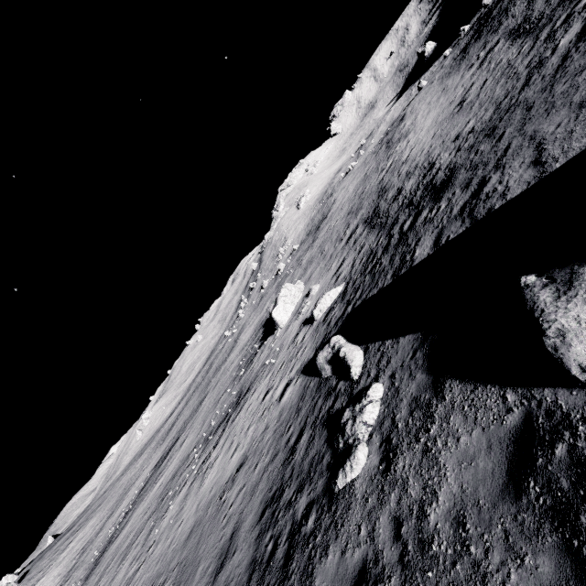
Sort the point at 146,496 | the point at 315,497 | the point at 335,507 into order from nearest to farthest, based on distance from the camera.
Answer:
1. the point at 335,507
2. the point at 315,497
3. the point at 146,496

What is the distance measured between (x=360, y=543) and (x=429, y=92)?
51.8 metres

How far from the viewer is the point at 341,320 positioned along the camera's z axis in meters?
16.0

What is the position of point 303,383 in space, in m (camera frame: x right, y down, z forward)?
(0.56, 4.77, 15.48)

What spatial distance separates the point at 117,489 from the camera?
59.0 m

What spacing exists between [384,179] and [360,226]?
7985 millimetres

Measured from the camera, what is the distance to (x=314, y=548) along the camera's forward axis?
23.6 ft

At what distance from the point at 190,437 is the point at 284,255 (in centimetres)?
5359

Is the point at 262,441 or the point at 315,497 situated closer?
the point at 315,497

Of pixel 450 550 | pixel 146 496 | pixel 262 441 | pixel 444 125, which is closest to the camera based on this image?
pixel 450 550

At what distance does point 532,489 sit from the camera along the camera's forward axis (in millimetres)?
4039

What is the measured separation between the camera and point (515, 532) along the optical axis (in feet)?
12.9

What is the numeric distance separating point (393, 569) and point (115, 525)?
1917 inches

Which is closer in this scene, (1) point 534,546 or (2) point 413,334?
(1) point 534,546

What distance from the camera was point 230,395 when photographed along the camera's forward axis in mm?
30031

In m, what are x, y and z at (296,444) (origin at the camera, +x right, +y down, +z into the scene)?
(0.13, 6.07, 11.73)

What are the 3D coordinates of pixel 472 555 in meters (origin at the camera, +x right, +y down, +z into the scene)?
(2.59, 3.79, 4.23)

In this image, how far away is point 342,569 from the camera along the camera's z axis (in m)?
6.06

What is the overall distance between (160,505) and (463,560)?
28.5m

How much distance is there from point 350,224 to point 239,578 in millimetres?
30367

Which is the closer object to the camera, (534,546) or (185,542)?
(534,546)

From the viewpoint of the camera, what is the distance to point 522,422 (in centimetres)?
466

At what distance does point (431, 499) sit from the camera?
528 centimetres
